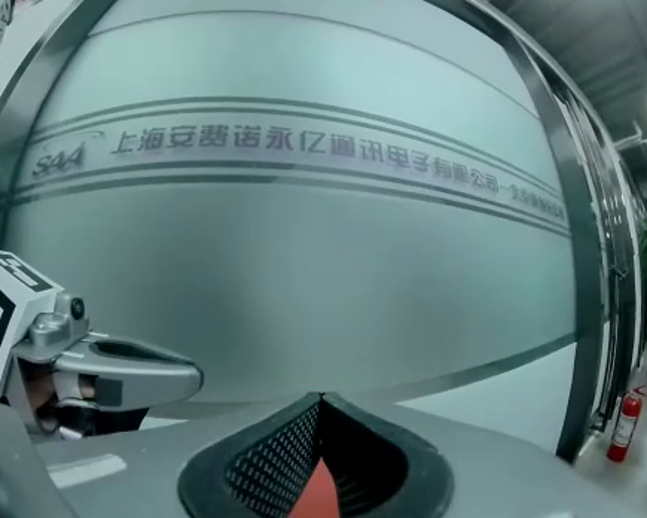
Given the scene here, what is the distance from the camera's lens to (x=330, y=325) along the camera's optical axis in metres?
0.401

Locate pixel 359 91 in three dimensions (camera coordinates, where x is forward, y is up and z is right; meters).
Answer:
(0.511, 0.428, 0.091)

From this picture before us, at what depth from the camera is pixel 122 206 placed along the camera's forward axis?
345 mm

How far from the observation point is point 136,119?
37.2 centimetres

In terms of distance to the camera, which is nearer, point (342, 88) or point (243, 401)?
point (243, 401)

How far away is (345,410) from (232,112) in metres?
0.548

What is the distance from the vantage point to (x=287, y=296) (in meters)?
0.391

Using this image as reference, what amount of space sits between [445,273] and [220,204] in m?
0.494

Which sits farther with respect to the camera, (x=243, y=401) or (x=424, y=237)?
(x=424, y=237)

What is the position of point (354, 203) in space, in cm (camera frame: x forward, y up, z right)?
(45.2, 11.3, 6.3)

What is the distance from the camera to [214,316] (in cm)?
35.7

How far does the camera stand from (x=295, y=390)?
363mm

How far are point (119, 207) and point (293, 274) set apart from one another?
1.200 ft

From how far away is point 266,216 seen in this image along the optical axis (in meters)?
0.406

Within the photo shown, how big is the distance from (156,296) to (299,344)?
0.887ft

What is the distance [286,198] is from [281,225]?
5.4 centimetres

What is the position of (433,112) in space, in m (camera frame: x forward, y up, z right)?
(0.565, 0.429, 0.315)

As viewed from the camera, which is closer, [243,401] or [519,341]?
[243,401]

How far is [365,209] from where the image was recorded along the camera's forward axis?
45.6 cm

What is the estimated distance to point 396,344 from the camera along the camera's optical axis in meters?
0.425

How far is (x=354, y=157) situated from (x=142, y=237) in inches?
17.77
